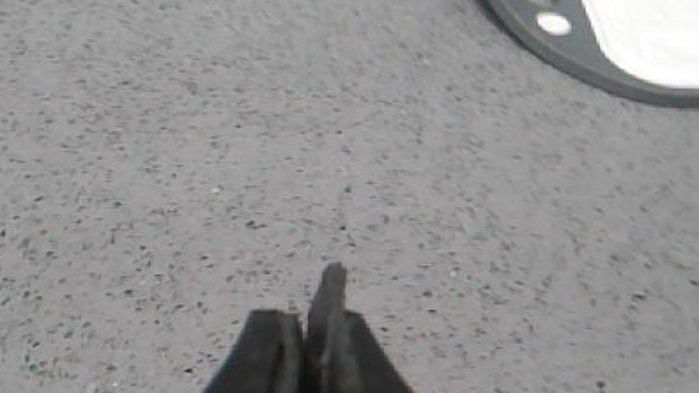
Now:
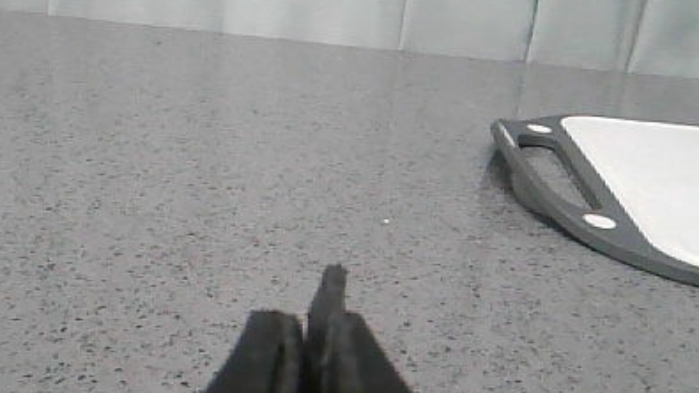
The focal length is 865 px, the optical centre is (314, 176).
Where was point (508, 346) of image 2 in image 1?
[446, 207]
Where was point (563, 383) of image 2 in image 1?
[496, 251]
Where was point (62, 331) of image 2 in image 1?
[2, 236]
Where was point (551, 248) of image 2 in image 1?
[500, 63]
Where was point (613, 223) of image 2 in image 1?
[567, 25]
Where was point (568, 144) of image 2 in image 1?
out of view
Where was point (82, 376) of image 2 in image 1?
[26, 292]
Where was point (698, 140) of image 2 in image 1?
out of view
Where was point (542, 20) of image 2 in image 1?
out of view
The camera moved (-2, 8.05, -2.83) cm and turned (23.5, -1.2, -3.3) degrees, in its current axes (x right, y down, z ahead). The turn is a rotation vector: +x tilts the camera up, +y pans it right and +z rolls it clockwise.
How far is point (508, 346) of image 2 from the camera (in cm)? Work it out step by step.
Match in image 1: (446, 207)
Lens distortion: small
With the camera's turn undone = (446, 207) rotated by (-23.5, 1.2, 3.3) degrees = (467, 600)
Shift in y = 600 − 346 = 254 px
Pixels from centre = 600 − 176 = 424 px
Depth = (focal length × move down − pixels from centre × move ahead) / shift = (865 × 8.05 − 424 × (-2.83)) / 254 = (6963.25 − (-1199.92)) / 254 = 8163.17 / 254 = 32.1 cm
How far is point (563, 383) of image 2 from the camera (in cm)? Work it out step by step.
Match in image 1: (496, 251)
Lens distortion: small
With the camera's turn undone = (496, 251) rotated by (-23.5, 1.2, 3.3) degrees = (525, 659)
Shift in y = 659 − 383 = 276 px
Pixels from centre = 659 − 176 = 483 px
Depth = (focal length × move down − pixels from centre × move ahead) / shift = (865 × 8.05 − 483 × (-2.83)) / 276 = (6963.25 − (-1366.89)) / 276 = 8330.14 / 276 = 30.2 cm
